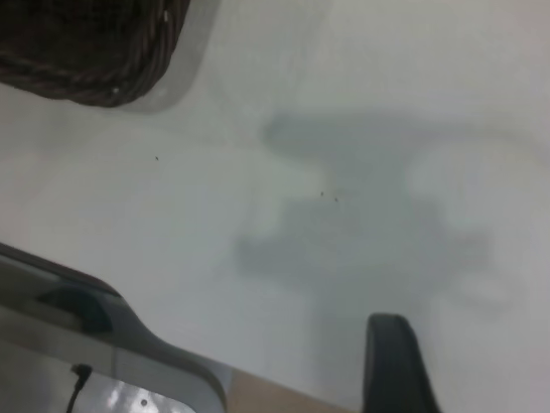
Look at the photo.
Depth to the table located at x=433, y=81, please. Answer in millimetres.
380mm

Please report the distance between the lens and the basket located at x=82, y=30. Answer in millimetres.
360mm

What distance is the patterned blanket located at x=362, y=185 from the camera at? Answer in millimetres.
No patterned blanket in view, so I can't say.

